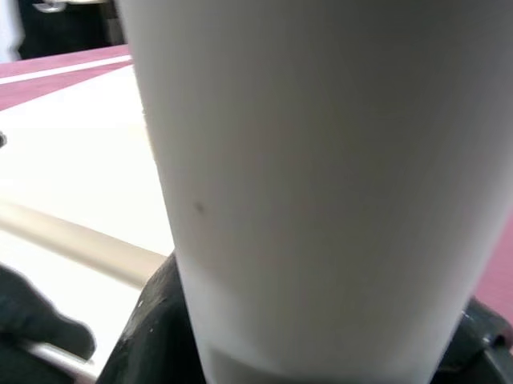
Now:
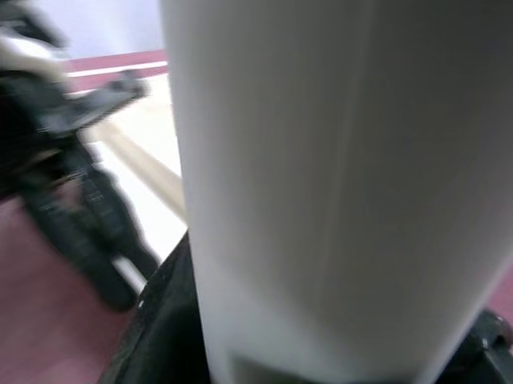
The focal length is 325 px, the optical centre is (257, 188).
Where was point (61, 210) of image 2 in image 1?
out of view
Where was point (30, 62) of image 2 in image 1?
out of view
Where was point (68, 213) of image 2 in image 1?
out of view
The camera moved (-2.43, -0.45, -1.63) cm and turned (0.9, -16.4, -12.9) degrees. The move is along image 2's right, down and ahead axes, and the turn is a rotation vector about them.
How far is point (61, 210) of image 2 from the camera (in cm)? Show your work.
Match in image 1: out of view, so can't triangulate
Depth: about 13.7 cm
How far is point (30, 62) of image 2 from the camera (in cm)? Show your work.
Match in image 1: out of view, so can't triangulate
Depth: about 12.6 cm
